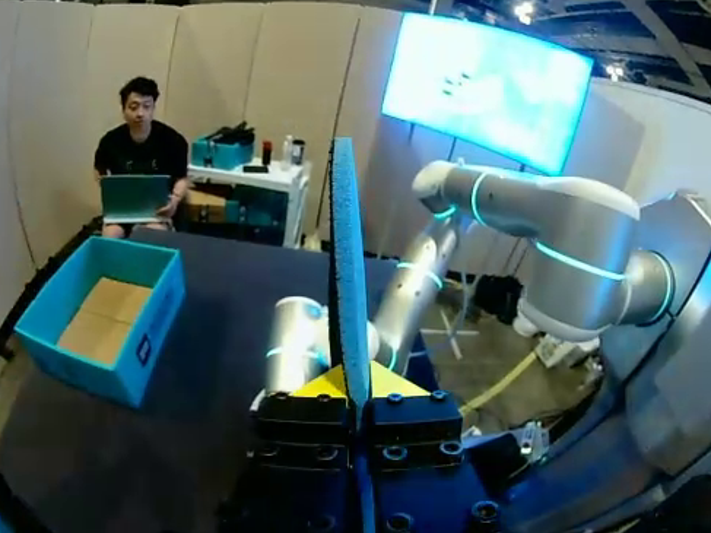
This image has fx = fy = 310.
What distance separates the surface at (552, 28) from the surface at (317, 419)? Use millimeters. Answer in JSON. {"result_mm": 5345}
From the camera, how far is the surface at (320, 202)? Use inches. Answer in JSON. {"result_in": 91.8}
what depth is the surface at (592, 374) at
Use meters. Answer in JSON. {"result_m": 1.779}
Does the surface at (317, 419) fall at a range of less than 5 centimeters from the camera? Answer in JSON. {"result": false}
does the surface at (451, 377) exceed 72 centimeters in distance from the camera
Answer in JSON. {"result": true}
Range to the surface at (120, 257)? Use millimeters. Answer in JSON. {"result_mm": 654}
